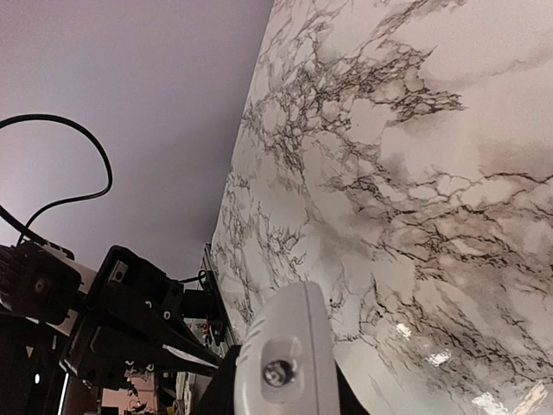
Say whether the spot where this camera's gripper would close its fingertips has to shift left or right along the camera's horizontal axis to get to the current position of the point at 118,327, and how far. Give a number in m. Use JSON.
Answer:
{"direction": "left", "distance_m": 0.100}

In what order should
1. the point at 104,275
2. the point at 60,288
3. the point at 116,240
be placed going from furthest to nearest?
the point at 116,240
the point at 104,275
the point at 60,288

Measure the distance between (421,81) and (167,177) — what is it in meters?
0.63

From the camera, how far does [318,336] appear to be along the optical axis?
53 mm

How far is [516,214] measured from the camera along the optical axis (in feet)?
0.37

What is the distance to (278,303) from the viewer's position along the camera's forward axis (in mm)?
61

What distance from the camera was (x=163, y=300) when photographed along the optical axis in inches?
8.12

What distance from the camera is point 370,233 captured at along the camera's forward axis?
0.717 ft

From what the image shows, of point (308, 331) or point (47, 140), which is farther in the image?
point (47, 140)

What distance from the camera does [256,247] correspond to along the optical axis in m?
0.44

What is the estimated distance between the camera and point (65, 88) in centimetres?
54.9

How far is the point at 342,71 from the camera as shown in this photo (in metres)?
0.28

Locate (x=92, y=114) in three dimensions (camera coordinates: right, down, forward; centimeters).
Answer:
(-41.6, -21.2, 59.1)

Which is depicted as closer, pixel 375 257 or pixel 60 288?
pixel 60 288

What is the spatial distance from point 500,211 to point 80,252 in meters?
0.84

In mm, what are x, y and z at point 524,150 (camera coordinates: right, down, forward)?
(129, -28, 111)

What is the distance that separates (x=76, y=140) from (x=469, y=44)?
744 mm

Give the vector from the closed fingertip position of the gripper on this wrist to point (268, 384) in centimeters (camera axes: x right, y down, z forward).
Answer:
(-0.2, -2.0, -4.8)

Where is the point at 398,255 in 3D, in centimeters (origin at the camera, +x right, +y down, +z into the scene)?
(8.8, 3.4, 18.7)

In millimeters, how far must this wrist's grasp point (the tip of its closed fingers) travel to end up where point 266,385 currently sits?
52

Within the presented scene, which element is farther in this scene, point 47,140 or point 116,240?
point 116,240

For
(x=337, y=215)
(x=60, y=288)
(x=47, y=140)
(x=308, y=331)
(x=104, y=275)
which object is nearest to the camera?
(x=308, y=331)

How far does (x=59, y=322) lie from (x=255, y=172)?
1.307 ft

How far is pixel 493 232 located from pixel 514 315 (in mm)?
44

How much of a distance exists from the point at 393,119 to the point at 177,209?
0.62 m

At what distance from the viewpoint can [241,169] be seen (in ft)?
1.90

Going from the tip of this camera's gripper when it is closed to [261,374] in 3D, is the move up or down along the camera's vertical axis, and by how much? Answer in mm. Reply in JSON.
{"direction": "up", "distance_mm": 21}
